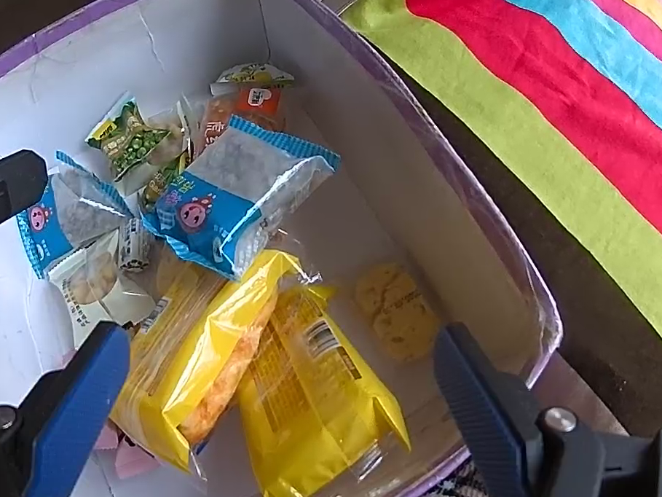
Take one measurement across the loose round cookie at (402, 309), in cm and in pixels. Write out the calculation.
Real span ≈ 3.8 cm
Opposite edges: (371, 331), (425, 294)
Span in the image = √((425 − 371)² + (331 − 294)²) = 65 px
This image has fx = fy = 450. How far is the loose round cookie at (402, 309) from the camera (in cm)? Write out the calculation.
Depth = focal length × real span ÷ span in the image = 450 × 3.8 ÷ 65 = 26.3 cm
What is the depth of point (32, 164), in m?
0.13
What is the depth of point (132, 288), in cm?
26.7
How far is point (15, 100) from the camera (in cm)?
28.0
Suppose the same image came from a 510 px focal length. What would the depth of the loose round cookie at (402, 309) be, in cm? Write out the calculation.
Depth = focal length × real span ÷ span in the image = 510 × 3.8 ÷ 65 = 29.8 cm
